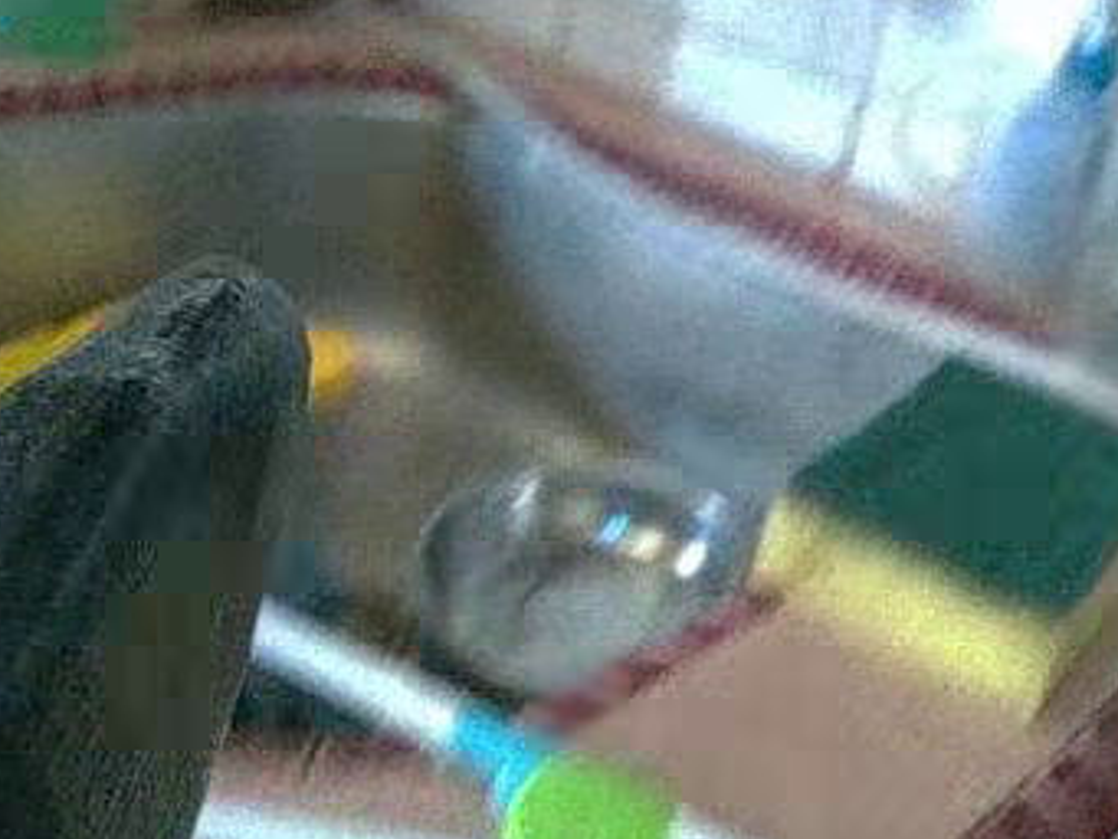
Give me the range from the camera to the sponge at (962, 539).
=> 27.9 centimeters
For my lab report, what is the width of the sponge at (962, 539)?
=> 6.8 centimeters
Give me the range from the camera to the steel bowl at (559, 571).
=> 53.5 centimeters
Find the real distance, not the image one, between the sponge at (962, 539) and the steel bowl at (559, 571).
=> 28.3 centimeters
